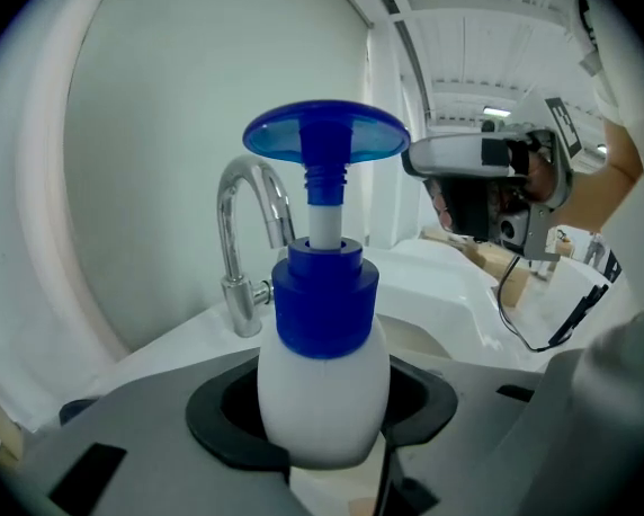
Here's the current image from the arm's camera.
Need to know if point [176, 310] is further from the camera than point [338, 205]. Yep.
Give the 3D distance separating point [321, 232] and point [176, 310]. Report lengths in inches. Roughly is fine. 17 inches.
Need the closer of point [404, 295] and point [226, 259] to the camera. Point [226, 259].
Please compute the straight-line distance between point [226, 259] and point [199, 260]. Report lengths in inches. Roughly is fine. 8 inches.
